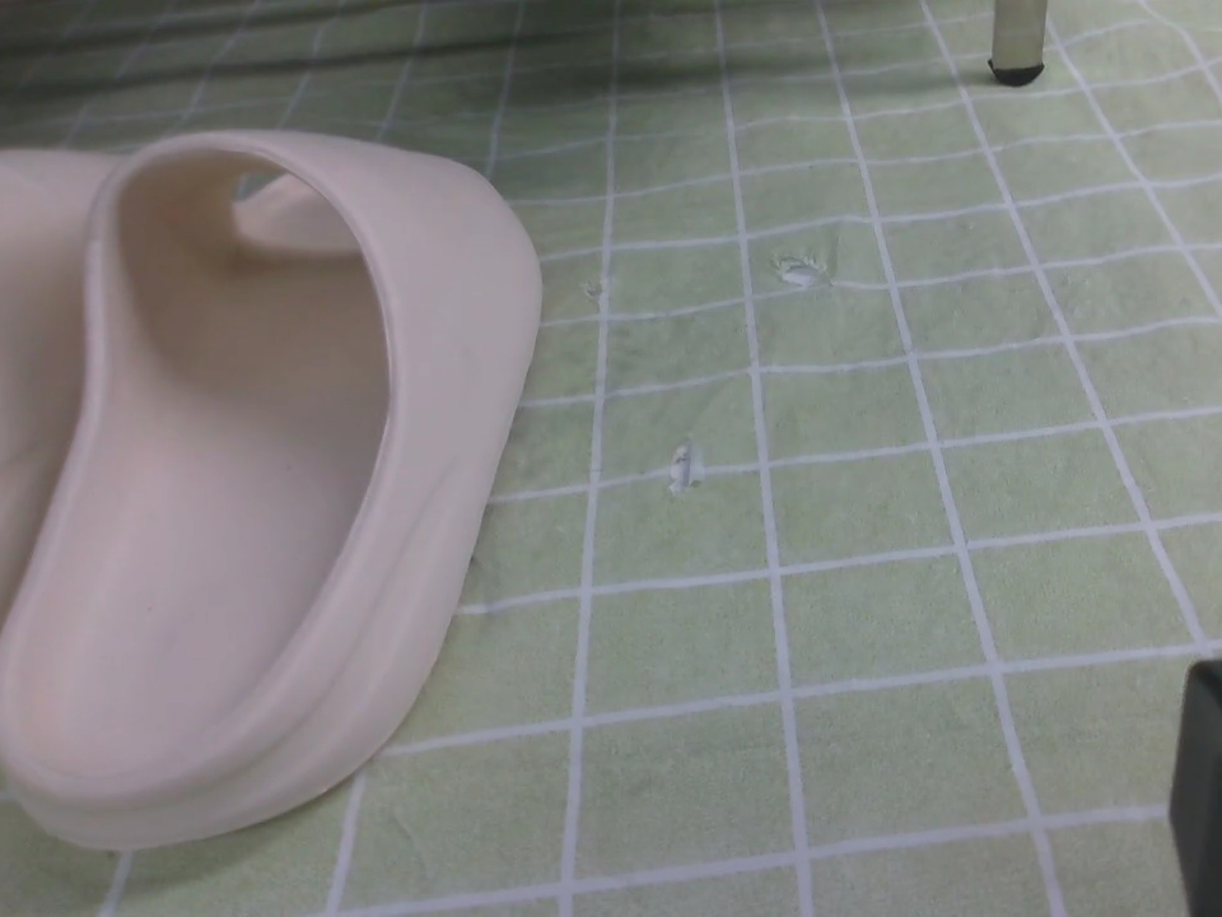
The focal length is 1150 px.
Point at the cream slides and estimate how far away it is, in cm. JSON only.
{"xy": [245, 473], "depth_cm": 31.6}
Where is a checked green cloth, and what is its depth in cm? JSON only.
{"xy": [982, 447], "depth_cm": 32.8}
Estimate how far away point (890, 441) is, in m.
0.334
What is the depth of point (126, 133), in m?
0.520
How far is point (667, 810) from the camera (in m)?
0.254
